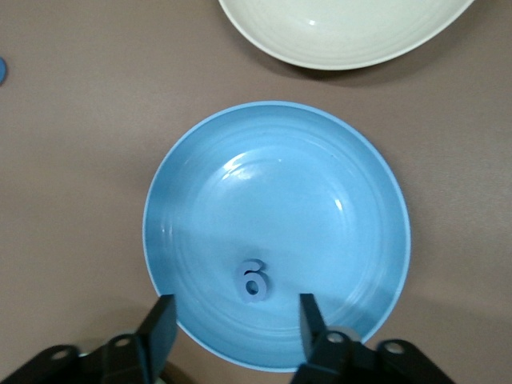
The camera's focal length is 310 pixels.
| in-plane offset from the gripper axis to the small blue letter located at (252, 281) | right by 0.7 centimetres / down by 2.5 centimetres |
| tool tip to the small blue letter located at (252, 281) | 9.8 centimetres |
